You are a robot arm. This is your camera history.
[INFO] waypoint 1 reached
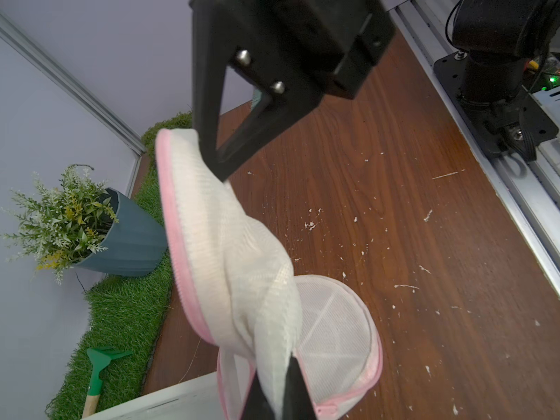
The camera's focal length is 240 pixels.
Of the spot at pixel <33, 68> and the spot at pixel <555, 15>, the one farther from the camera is the spot at pixel <33, 68>.
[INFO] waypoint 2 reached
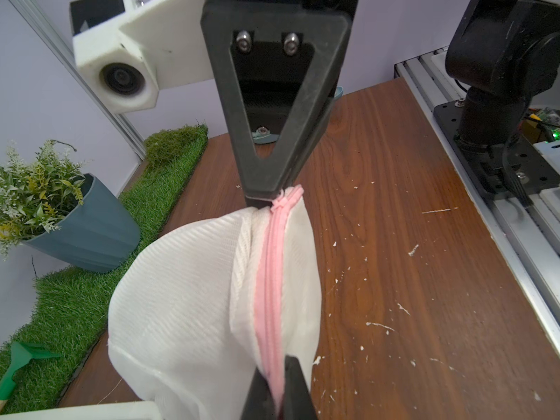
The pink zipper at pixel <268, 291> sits 3.0 inches from the camera.
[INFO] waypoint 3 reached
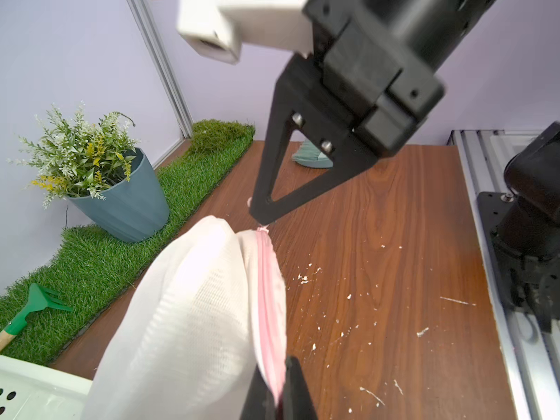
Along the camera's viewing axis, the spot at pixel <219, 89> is 24.5 inches out.
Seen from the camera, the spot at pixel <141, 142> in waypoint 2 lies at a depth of 27.0 inches.
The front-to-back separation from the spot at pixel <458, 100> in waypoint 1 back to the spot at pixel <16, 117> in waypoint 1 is 3.0 inches.
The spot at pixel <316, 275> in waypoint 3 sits 13.7 inches from the camera.
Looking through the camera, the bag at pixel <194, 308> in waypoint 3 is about 3.8 inches away.
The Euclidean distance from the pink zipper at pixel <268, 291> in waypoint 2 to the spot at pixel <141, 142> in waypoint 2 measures 29.8 inches.
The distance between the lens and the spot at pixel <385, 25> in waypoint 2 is 19.5 inches.
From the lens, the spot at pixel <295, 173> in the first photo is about 17.1 inches away.
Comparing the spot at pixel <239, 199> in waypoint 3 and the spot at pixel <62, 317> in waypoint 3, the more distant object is the spot at pixel <239, 199> in waypoint 3.
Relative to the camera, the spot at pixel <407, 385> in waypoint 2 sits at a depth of 7.7 inches.
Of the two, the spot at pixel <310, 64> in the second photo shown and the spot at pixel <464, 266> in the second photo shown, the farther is the spot at pixel <464, 266> in the second photo shown.
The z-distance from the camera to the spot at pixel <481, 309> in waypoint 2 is 8.6 inches.
